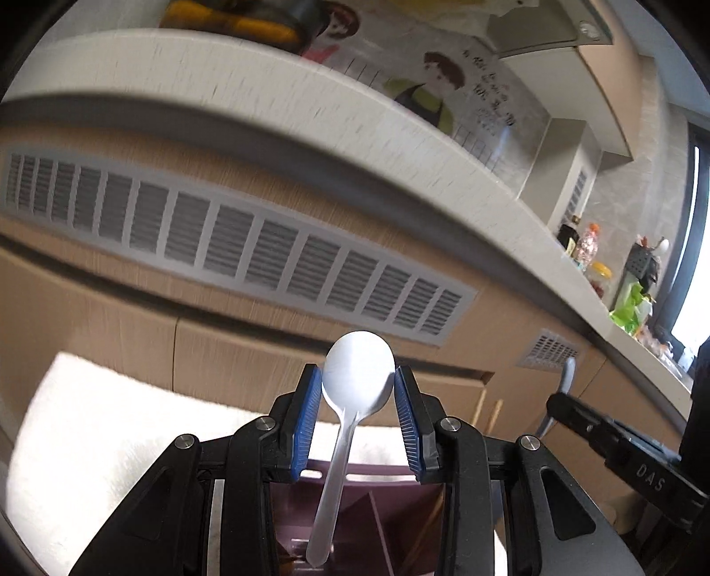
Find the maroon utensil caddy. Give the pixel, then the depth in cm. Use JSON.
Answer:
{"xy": [400, 510], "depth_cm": 18.1}

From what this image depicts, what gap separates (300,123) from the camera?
148 millimetres

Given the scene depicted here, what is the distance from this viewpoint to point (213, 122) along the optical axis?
0.482ft

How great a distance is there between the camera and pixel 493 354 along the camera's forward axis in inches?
14.08

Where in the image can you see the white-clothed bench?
[111,421]

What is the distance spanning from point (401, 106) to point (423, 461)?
848 mm

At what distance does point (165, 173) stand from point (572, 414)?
1.064ft

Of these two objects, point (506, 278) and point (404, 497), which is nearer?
point (404, 497)

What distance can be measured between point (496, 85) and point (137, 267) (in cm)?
110.5

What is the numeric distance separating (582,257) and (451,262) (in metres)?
0.797

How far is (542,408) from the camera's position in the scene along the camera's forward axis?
0.572 m

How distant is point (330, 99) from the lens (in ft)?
0.470

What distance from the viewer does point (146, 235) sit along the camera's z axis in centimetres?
16.9

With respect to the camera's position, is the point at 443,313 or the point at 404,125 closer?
the point at 404,125

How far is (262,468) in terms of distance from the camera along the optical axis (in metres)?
0.060

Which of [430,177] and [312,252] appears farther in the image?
[312,252]

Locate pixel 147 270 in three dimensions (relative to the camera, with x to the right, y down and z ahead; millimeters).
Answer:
(-177, -25, 182)

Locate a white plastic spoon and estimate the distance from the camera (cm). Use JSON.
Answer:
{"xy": [351, 412], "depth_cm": 10.9}

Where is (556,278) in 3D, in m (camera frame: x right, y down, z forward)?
(0.264, -0.028, 0.287)

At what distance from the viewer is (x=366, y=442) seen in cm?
31.7
